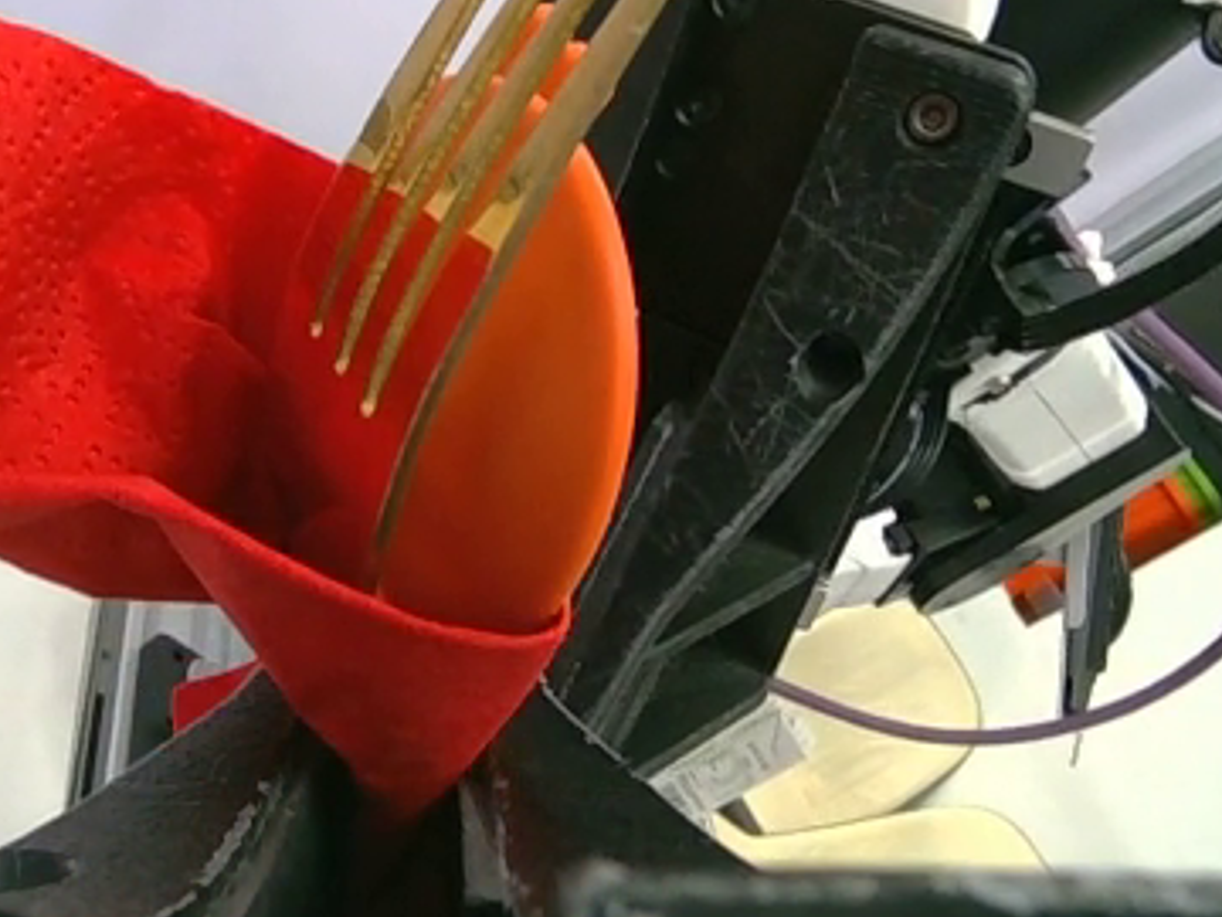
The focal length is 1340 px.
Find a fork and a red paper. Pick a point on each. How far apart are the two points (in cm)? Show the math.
Fork: pixel (453, 171), depth ≈ 9.5 cm
Red paper: pixel (59, 239), depth ≈ 10.0 cm
Difference in the image plane ≈ 3.0 cm
Depth difference = 10.0 - 9.5 = 0.5 cm
Straight-line distance = sqrt(difference in the image plane^2 + depth difference^2) = sqrt(3.0^2 + 0.5^2) = 3.0 cm
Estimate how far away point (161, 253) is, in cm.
10.6
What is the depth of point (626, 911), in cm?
3.3
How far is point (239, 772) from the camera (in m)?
0.091
